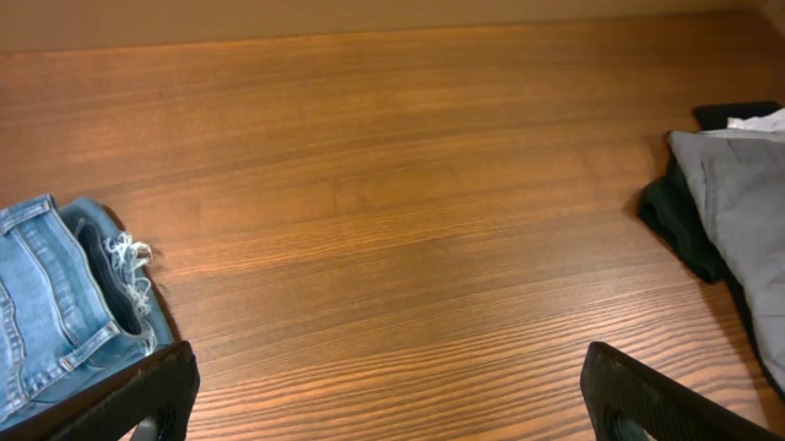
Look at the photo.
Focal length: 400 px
would 36 cm of forward travel leave the gripper short of the denim at (82, 322)
A: No B: Yes
Answer: A
The denim at (82, 322) sits on which side of the fingers, left or right?
A: left B: right
Answer: A
